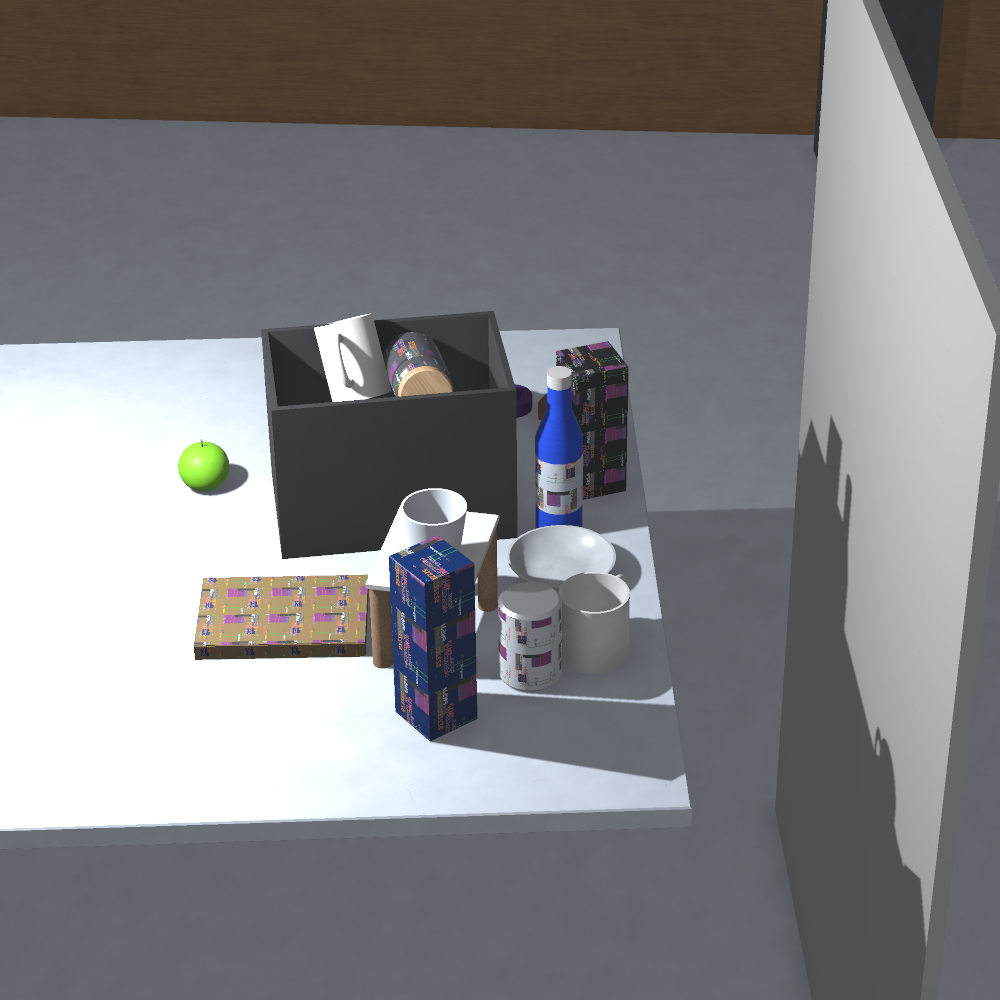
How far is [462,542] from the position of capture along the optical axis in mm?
2954

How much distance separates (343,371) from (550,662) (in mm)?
480

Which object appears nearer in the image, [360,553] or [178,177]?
[360,553]

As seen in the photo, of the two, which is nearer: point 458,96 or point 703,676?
point 703,676

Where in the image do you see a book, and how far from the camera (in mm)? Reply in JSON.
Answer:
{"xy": [282, 617], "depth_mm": 3010}

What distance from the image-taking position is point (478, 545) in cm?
294.8

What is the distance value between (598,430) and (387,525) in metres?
0.299

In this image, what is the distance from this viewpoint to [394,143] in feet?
20.633

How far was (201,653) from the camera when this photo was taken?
297.1 centimetres

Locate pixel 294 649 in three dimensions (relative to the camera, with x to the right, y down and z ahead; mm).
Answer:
(-244, 178, 2970)

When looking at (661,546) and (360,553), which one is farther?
(661,546)

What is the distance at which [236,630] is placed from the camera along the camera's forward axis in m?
2.989

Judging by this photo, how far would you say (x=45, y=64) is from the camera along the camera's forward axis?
635.6 centimetres

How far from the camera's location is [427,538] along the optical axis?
9.394ft

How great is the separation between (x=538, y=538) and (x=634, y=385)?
2.184 m

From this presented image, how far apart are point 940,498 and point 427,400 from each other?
673 mm

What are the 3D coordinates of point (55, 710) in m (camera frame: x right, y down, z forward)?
(-0.516, 0.244, 2.899)

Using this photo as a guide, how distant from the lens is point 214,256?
19.030 feet

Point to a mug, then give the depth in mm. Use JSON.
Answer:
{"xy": [352, 359], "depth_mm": 3142}
